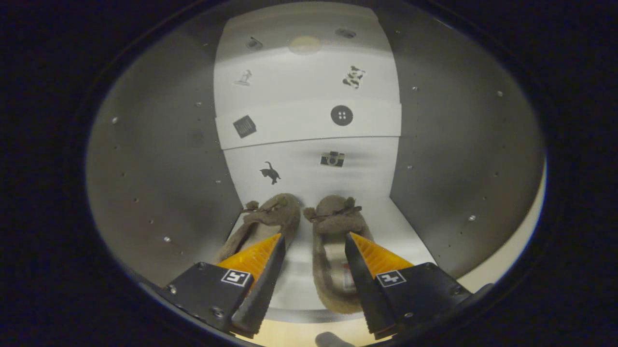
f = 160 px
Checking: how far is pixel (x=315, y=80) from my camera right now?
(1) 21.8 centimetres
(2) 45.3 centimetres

(1) 21.8 centimetres

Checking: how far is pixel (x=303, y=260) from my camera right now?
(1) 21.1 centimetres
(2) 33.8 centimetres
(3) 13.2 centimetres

(1) 21.1 centimetres

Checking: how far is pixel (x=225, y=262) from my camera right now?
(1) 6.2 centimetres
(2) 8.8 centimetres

(2) 8.8 centimetres

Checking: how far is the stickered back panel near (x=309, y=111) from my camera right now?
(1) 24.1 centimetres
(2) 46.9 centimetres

(1) 24.1 centimetres

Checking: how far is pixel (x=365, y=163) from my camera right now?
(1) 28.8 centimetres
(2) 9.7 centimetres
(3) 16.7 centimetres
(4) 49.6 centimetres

(1) 28.8 centimetres

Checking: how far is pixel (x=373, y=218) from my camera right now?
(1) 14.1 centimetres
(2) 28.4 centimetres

(2) 28.4 centimetres

